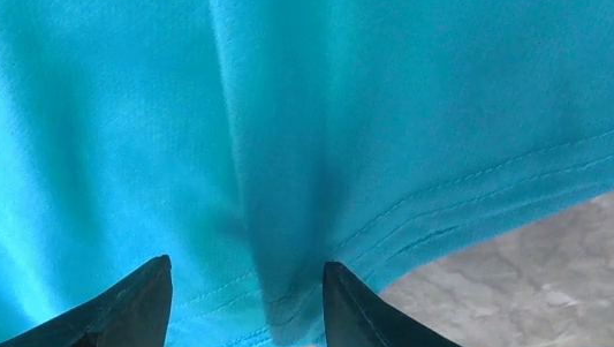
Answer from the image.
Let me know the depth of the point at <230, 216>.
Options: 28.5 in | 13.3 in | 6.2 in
6.2 in
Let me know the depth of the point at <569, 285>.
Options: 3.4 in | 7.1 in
7.1 in
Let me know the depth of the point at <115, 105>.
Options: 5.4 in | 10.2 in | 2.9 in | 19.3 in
5.4 in
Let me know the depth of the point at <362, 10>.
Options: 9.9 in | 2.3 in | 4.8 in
4.8 in
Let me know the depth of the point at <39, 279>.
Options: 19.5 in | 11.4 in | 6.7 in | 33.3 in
6.7 in
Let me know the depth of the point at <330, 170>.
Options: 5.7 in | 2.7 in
5.7 in
